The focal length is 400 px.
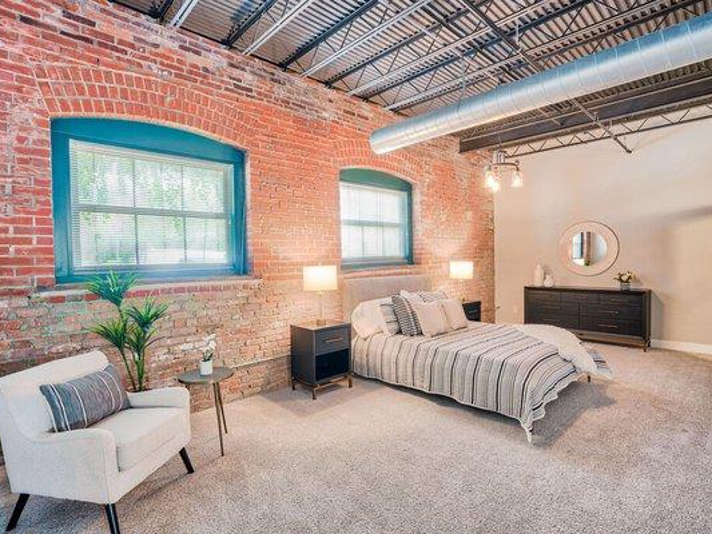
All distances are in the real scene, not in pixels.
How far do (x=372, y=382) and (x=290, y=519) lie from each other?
2.56 m

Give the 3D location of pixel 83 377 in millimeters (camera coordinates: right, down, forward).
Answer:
(-1836, 744, 2746)

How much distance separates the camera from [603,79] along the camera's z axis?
3336 mm

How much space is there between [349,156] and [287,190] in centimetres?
115

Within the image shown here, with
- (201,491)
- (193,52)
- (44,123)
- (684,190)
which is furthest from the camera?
(684,190)

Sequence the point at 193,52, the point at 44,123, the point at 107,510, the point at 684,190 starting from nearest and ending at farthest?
the point at 107,510
the point at 44,123
the point at 193,52
the point at 684,190

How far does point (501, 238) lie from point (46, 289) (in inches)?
292

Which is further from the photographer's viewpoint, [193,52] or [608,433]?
[193,52]

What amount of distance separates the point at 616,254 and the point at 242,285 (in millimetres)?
6151

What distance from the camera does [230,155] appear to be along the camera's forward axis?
14.5ft

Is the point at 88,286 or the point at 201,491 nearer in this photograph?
the point at 201,491

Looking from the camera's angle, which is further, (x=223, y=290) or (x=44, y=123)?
(x=223, y=290)

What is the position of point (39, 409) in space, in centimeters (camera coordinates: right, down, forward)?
(-188, 85, 243)

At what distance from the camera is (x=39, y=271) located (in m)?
3.20

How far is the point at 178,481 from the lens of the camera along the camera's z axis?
2.80 m

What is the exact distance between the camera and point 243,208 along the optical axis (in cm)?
449

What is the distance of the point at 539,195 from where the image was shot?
758 cm

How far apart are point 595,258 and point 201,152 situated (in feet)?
21.4

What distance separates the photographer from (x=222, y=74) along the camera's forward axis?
4193mm

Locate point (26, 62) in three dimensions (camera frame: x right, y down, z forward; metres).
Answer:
(-2.53, -1.57, 3.14)

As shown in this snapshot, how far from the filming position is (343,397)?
4370 mm

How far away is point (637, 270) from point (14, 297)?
800 centimetres

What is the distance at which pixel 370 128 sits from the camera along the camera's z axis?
225 inches
